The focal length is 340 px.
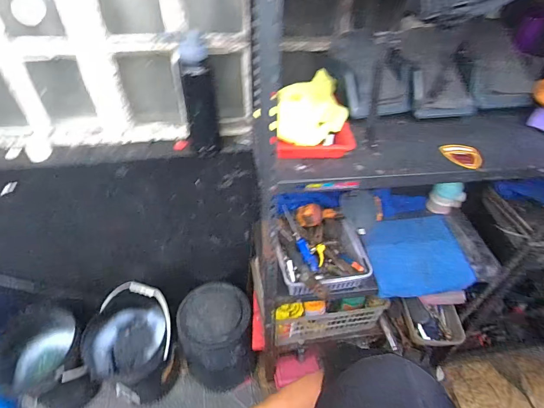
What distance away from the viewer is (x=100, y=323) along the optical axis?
1.28 metres

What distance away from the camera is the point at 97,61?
2.539 ft

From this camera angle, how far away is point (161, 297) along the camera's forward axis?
123.4 cm

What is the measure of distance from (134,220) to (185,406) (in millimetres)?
818

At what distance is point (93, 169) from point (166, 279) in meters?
0.51

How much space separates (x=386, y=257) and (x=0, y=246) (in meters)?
1.25

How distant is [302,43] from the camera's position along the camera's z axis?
0.81 meters

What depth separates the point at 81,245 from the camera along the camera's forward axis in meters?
1.12

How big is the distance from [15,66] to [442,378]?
182.0cm

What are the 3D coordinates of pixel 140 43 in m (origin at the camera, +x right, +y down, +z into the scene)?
(-0.289, -0.355, 0.749)

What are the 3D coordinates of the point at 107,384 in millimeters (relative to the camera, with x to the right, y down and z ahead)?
(-646, 709, 1329)

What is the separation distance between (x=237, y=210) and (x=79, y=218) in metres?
0.48

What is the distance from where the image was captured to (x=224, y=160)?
92.7cm

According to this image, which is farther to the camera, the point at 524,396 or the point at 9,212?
the point at 524,396

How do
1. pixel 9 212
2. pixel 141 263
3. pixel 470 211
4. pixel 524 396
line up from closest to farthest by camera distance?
pixel 9 212 → pixel 470 211 → pixel 141 263 → pixel 524 396

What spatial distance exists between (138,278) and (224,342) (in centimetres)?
38.8

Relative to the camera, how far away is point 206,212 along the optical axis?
1.05m

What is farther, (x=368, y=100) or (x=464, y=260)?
(x=464, y=260)

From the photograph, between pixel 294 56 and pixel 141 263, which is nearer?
pixel 294 56

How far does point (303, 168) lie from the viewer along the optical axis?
0.64m

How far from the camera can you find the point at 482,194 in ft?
3.43

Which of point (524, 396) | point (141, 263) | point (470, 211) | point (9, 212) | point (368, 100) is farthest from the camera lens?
point (524, 396)

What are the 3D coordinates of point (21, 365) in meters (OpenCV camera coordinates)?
(-0.965, 0.622, 1.303)
